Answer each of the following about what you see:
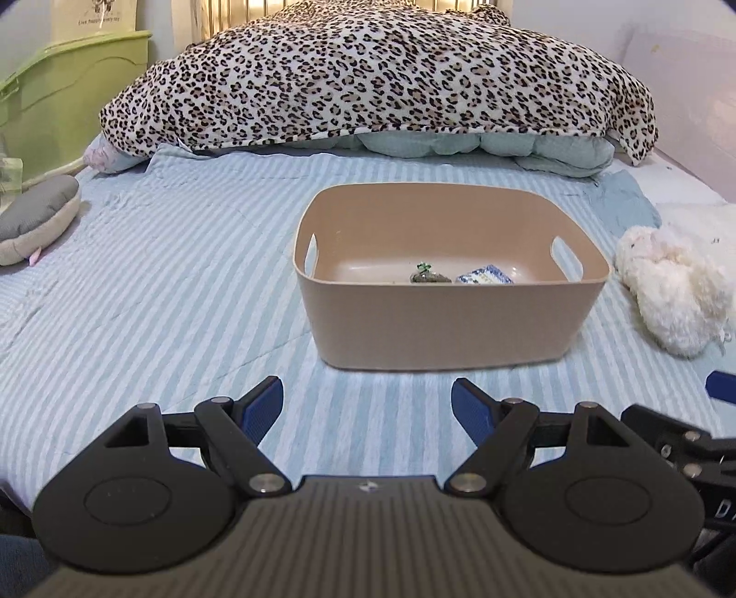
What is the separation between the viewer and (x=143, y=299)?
0.380 m

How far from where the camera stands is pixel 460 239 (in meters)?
0.433

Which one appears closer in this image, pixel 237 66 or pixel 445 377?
pixel 445 377

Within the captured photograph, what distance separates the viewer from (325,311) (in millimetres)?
264

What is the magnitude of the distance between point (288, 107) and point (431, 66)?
13.06 inches

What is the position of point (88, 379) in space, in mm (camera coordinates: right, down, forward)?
(-317, 91, 284)

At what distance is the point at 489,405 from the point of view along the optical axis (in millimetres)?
105

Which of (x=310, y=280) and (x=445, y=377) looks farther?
(x=445, y=377)

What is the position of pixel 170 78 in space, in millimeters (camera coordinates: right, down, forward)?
(-517, -573, 644)

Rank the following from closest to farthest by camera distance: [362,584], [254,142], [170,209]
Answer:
[362,584], [170,209], [254,142]

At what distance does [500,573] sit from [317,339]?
0.889 feet

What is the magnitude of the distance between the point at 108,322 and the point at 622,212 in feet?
3.147

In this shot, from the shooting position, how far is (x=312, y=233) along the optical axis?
0.359 metres

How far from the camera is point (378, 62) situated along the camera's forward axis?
24.10 inches

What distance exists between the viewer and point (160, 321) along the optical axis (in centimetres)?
35.7

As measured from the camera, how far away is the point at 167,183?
0.656m

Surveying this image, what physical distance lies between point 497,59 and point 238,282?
692 millimetres

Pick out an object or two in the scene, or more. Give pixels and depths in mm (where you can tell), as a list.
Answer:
- grey cushion (37,221)
- tan plastic bin (442,322): 263 mm
- leopard-print blanket (368,78): 633 mm
- blue-and-white packet (485,276)
